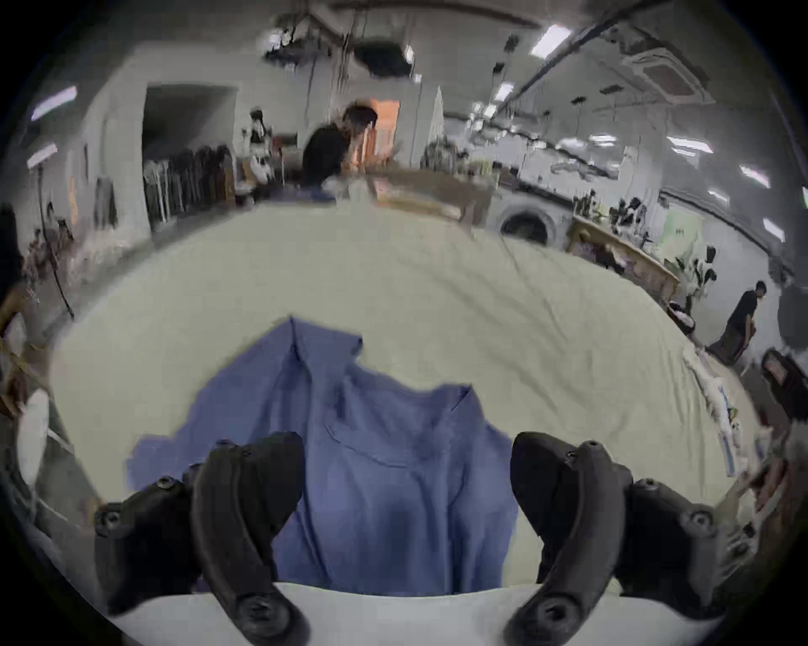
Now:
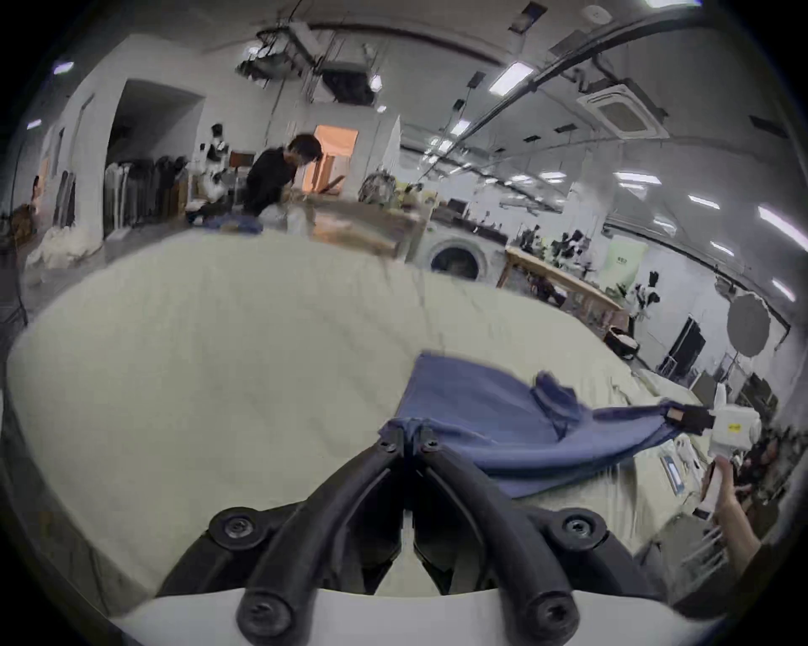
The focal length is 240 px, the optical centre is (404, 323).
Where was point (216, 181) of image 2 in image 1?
[263, 162]
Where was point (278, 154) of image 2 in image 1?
[332, 128]
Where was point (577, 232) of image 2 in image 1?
[635, 200]
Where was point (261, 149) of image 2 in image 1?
[306, 127]
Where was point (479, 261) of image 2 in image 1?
[547, 227]
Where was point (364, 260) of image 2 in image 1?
[445, 227]
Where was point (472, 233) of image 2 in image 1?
[540, 199]
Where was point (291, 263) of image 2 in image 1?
[380, 230]
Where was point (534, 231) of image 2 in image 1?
[590, 197]
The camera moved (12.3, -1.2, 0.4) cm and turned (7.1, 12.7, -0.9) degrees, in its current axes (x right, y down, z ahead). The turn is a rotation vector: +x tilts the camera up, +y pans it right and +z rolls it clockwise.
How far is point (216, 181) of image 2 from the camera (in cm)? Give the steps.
In image 1: (263, 162)
Lens distortion: too large to triangulate
Depth ≈ 232.8 cm
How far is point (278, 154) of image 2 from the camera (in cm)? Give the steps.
In image 1: (332, 128)
Lens distortion: too large to triangulate
Depth ≈ 120.3 cm
